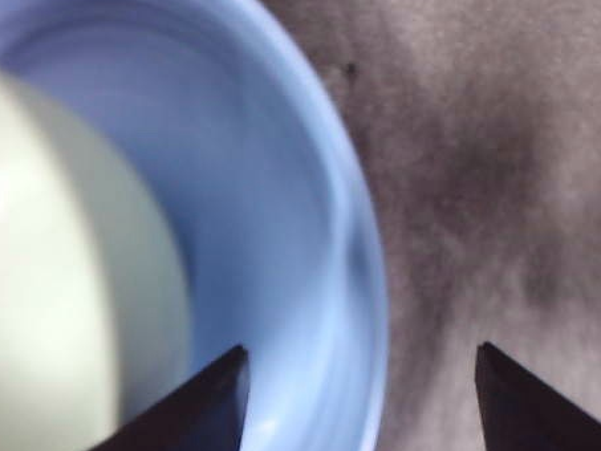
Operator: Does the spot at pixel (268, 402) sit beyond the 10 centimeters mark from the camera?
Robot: yes
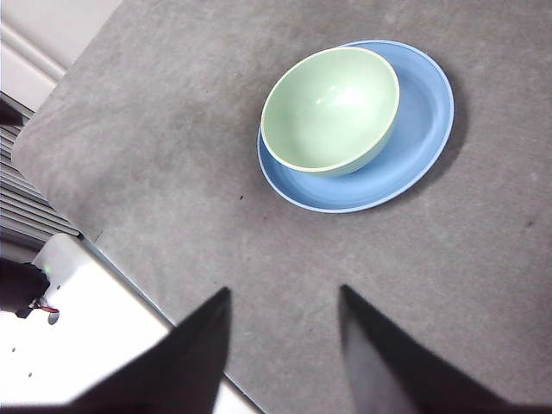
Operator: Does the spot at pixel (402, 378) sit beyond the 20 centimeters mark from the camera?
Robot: no
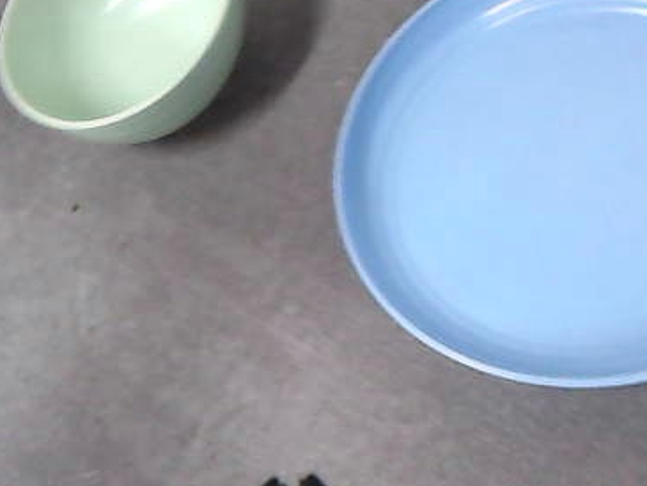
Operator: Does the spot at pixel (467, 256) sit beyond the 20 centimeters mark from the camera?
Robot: yes
